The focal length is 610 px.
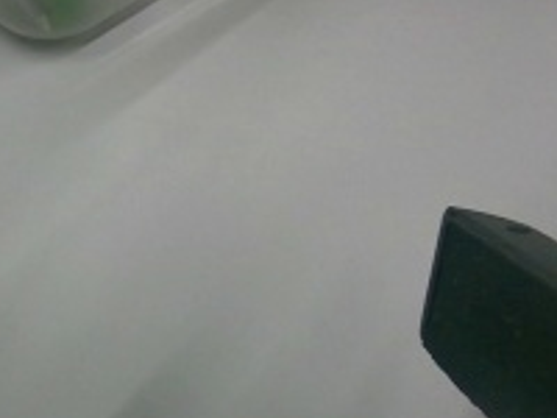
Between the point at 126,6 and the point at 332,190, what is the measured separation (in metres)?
0.104

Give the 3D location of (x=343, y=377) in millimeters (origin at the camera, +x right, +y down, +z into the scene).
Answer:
(14, 37, 135)

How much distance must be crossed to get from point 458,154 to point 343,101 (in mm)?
36

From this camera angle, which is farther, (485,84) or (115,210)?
(485,84)

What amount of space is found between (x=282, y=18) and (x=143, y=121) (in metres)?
0.068

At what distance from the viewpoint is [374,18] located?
0.222 meters

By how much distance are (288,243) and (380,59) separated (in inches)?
3.18

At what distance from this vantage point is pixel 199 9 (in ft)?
0.714

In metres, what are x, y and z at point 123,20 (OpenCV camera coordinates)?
(-0.054, -0.065, 0.209)

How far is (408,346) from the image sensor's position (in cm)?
14.1

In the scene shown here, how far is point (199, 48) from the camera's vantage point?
0.203m

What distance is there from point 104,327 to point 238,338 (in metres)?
0.031

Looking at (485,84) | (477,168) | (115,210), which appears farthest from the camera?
(485,84)

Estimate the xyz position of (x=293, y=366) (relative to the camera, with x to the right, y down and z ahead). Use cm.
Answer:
(0.3, 3.5, 13.5)

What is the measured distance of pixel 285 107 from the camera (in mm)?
188

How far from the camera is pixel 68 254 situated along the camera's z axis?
0.146 metres

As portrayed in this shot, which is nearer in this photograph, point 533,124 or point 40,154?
point 40,154

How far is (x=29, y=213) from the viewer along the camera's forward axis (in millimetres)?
153

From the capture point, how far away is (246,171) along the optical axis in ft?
0.559

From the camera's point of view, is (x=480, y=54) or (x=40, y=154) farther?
(x=480, y=54)

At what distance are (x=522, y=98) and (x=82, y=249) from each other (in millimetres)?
138

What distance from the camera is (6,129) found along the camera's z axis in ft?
0.563

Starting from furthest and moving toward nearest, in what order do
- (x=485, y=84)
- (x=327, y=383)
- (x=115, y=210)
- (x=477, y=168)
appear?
1. (x=485, y=84)
2. (x=477, y=168)
3. (x=115, y=210)
4. (x=327, y=383)
